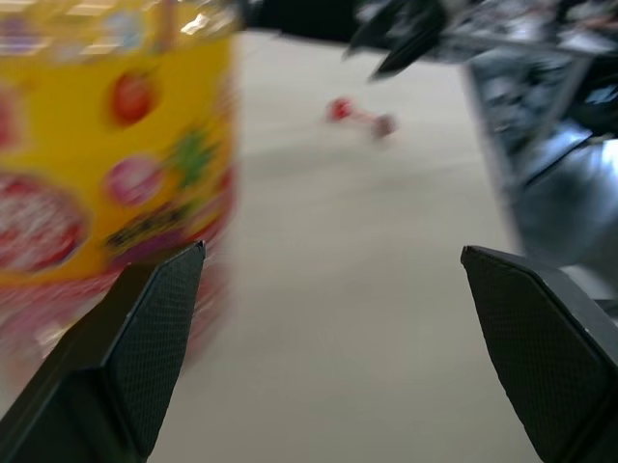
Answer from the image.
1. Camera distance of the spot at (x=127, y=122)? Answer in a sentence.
Relative to the camera, the spot at (x=127, y=122) sits at a depth of 10.0 centimeters.
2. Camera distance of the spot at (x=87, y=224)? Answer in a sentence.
Relative to the camera, the spot at (x=87, y=224) sits at a depth of 10.9 centimeters.
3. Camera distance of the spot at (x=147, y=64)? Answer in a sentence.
Relative to the camera, the spot at (x=147, y=64) sits at a depth of 9.6 centimeters.
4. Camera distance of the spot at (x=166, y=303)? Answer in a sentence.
Relative to the camera, the spot at (x=166, y=303) sits at a depth of 7.5 centimeters.
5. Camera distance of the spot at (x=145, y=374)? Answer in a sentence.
Relative to the camera, the spot at (x=145, y=374) sits at a depth of 6.6 centimeters.
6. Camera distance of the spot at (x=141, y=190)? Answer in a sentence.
Relative to the camera, the spot at (x=141, y=190) sits at a depth of 11.2 centimeters.
